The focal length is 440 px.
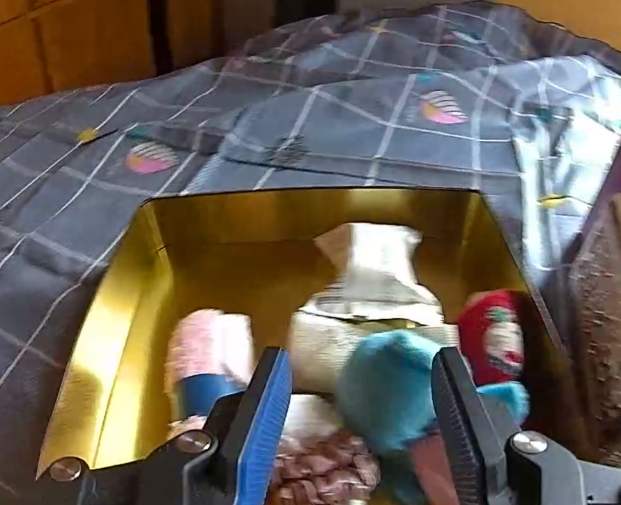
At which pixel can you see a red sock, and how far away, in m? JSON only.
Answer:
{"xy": [496, 336], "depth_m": 0.240}

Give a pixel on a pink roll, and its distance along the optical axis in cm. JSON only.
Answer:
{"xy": [209, 350], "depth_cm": 24.3}

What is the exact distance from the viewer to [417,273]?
0.34 meters

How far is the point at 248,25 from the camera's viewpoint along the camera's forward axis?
4.470 feet

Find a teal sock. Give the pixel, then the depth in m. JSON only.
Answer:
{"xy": [392, 386], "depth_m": 0.184}

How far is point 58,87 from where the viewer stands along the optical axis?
829 millimetres

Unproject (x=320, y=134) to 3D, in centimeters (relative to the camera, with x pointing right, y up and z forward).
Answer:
(1.1, 13.8, 50.1)

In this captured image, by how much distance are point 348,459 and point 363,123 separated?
41.9 cm

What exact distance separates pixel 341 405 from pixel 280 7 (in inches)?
46.33

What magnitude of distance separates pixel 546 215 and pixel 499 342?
0.738 ft

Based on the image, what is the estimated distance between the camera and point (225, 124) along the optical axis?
49.1 cm

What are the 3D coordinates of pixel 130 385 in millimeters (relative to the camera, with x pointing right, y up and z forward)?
(-125, -90, 274)

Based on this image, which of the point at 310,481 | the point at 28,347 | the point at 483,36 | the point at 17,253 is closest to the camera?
the point at 310,481

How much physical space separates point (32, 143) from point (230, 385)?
1.774 ft

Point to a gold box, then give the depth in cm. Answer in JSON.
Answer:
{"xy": [113, 307], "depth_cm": 28.6}

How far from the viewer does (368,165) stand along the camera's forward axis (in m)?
0.45

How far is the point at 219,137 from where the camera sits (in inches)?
18.97

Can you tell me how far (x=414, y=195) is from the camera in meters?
0.34

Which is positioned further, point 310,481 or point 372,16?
point 372,16

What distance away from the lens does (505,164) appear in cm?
44.0

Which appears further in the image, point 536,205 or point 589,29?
point 589,29
